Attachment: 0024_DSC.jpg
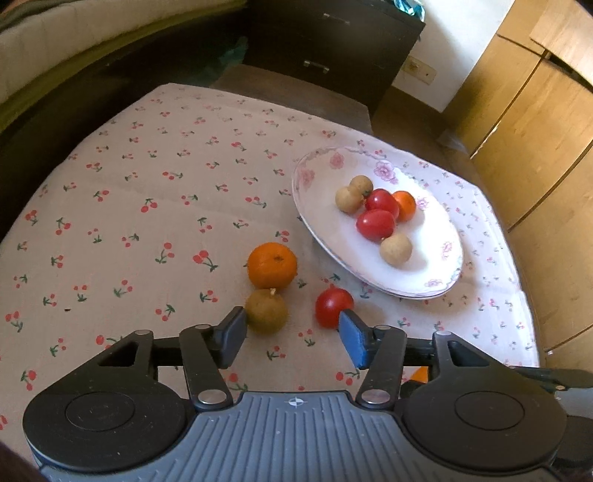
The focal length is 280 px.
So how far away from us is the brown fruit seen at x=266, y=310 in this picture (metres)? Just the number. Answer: 0.163
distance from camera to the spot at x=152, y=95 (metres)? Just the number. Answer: 0.299
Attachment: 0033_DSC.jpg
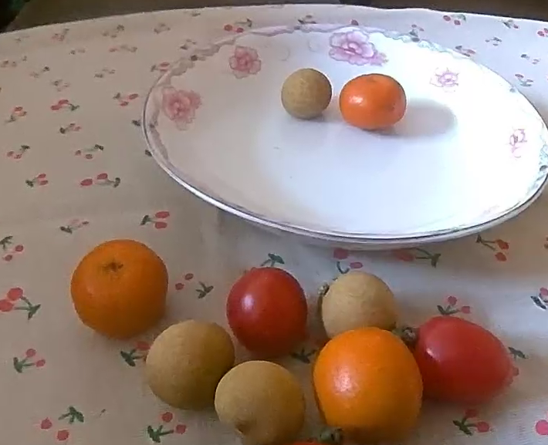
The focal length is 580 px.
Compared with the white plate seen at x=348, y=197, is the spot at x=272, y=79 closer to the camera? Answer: No.
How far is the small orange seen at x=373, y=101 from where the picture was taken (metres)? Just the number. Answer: 0.274
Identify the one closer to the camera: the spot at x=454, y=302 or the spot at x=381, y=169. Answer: spot at x=454, y=302
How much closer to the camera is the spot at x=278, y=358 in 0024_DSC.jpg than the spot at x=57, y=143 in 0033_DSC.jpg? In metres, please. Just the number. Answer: 0.120
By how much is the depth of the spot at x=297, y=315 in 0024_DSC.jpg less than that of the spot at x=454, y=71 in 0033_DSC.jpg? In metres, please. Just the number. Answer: 0.110
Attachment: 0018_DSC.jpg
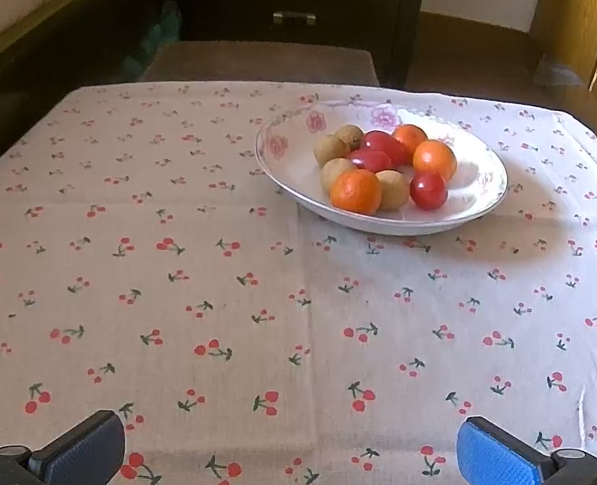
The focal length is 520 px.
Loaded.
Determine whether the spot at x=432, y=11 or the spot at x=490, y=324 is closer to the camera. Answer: spot at x=490, y=324
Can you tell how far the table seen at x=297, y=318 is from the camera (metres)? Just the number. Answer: 0.282
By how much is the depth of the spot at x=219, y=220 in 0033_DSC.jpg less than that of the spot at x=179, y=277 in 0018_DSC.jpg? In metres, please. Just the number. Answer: 0.055
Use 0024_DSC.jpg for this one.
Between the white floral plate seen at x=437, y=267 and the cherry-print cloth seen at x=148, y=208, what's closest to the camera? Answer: cherry-print cloth
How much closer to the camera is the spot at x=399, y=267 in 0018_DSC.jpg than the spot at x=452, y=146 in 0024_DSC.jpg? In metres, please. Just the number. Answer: 0.785
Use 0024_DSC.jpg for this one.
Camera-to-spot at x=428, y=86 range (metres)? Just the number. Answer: 1.123
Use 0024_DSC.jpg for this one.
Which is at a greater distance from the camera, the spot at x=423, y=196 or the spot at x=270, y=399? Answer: spot at x=423, y=196
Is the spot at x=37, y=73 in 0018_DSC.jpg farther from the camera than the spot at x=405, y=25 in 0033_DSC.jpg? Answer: Yes.
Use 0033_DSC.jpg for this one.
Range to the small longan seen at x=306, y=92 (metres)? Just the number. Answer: 0.284
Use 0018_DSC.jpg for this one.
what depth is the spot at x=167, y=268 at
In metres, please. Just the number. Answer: 0.304
